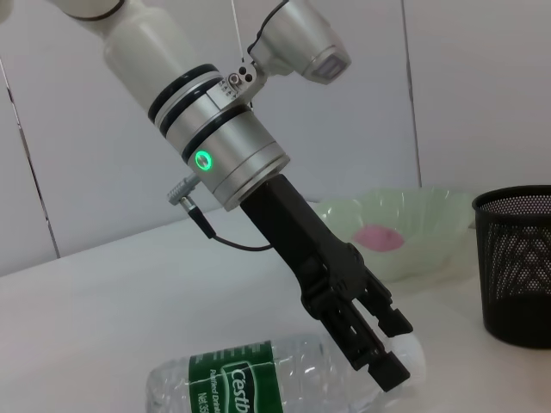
What depth does the camera see the surface at column 177, row 18 at, in cm? Tell me briefly. Answer: I'd say 90.8 cm.
Let me check the distance from the white cap located at column 409, row 354 to the surface at column 512, row 280. [cm] Tell me briefly. Answer: It comes to 9.9 cm.
camera distance: the surface at column 536, row 64 less than the surface at column 294, row 151? Answer yes or no. Answer: Yes.
